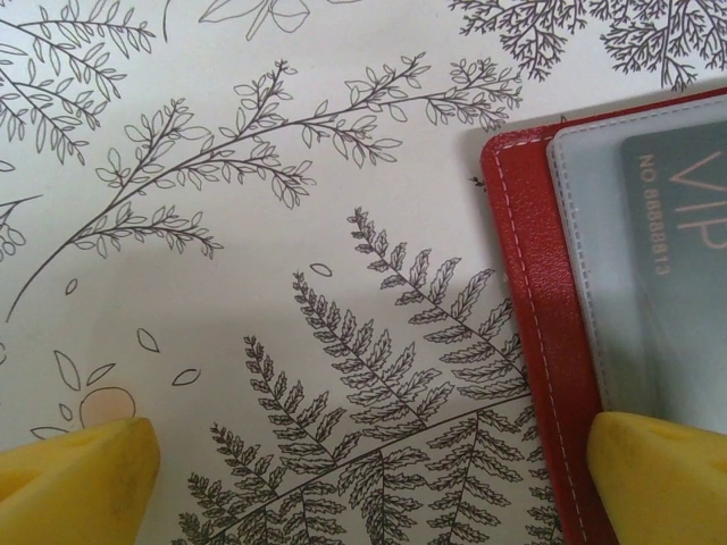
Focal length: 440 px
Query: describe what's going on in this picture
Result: a close-up looks down on a pale surface printed with dark line drawings of ferns and leafy branches. a red stitched holder with a clear pocket and a card inside lies on the right. two yellow gripper fingertips poke in at the bottom left and bottom right.
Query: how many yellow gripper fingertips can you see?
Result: two of them
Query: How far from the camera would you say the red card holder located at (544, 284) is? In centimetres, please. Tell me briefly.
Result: Close to 9.5 cm.
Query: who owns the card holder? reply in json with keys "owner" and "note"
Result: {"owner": null, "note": "can't tell from the photo who it belongs to"}
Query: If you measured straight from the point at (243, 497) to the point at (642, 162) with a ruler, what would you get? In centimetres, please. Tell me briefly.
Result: ~11.4 cm
